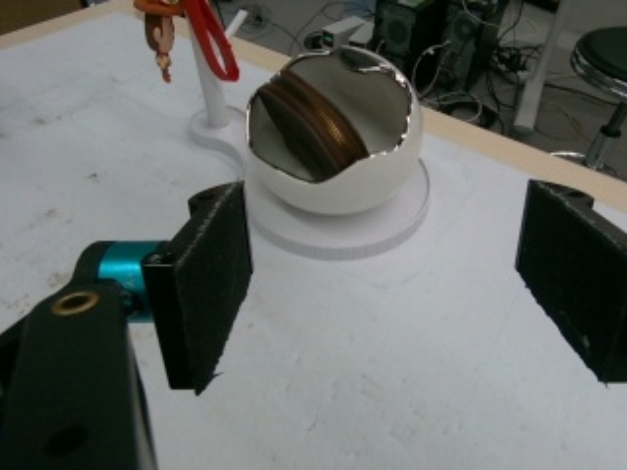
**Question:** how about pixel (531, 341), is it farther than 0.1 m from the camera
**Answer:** Yes

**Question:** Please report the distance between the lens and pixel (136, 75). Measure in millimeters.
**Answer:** Approximately 532 mm

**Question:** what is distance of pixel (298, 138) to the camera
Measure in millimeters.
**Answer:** Approximately 293 mm

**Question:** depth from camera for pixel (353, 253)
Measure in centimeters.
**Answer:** Approximately 32.9 cm

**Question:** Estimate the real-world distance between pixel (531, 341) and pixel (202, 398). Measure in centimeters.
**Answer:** Approximately 21.9 cm

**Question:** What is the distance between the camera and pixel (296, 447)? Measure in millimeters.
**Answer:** Approximately 243 mm

